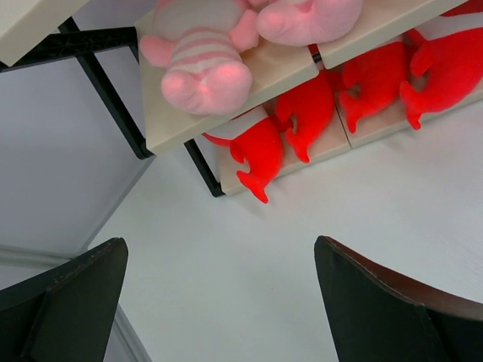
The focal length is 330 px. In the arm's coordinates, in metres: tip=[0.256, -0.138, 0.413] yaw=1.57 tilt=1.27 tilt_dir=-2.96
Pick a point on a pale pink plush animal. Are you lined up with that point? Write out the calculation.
Pale pink plush animal: pixel (295, 23)
Where the gripper would land if lowered straight down: (364, 298)
Gap right in the image ≈ 0.019 m (measured parallel to the ground, though from here the point appears left of the landing spot)
Gap up in the image ≈ 0.224 m
Image right, in the arm's axes = (cos(yaw), sin(yaw)) = (cos(1.57), sin(1.57)) = (0.001, 1.000)
Image up, in the arm's axes = (-sin(yaw), cos(yaw)) = (-1.000, 0.001)
Move = gap right × image right + gap up × image up = 0.019 × (0.001, 1.000) + 0.224 × (-1.000, 0.001) = (-0.224, 0.019) m
New position = tip + move = (0.256, -0.138) + (-0.224, 0.019) = (0.032, -0.119) m
Length of the move = √((-0.224)² + 0.019²) = 0.225 m
Lined up (within 0.02 m)? 0.225 ≥ 0.02, so no
